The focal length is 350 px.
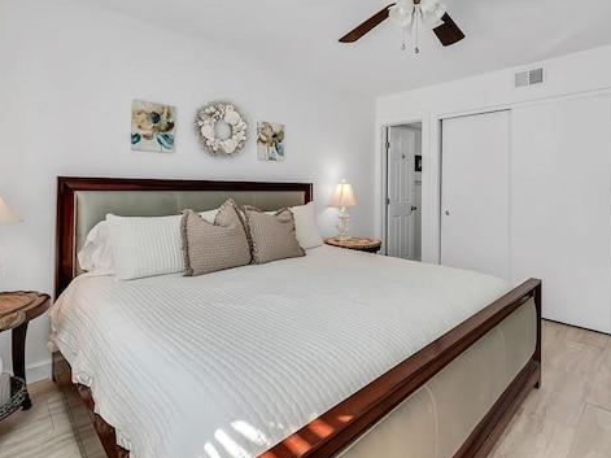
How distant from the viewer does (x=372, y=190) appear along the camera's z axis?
4435 mm

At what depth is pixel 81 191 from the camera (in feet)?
7.64

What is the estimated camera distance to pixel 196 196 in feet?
9.01

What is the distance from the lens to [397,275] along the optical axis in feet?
6.58

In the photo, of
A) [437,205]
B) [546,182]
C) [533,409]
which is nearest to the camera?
[533,409]

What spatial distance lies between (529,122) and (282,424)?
338cm

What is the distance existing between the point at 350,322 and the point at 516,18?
7.88 feet

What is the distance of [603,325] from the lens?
8.99 ft

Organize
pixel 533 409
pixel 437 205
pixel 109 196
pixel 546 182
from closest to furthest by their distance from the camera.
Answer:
1. pixel 533 409
2. pixel 109 196
3. pixel 546 182
4. pixel 437 205

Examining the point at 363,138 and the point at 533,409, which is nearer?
the point at 533,409

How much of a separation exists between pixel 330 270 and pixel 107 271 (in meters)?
1.29

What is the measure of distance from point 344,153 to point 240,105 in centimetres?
139

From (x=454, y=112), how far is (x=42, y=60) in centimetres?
343

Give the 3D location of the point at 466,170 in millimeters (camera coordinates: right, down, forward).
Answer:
(1730, -627, 3593)

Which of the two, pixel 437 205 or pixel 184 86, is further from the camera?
pixel 437 205

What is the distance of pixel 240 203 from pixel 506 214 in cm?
256

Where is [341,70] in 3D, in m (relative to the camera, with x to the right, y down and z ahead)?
(0.37, -1.55, 3.36)

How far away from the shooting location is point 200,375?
992 millimetres

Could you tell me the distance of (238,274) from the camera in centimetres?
213

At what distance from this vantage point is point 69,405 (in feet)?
6.12

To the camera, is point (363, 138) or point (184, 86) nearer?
point (184, 86)

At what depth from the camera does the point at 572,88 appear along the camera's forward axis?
2751mm

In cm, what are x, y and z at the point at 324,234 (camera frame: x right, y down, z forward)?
(23, 5, 388)
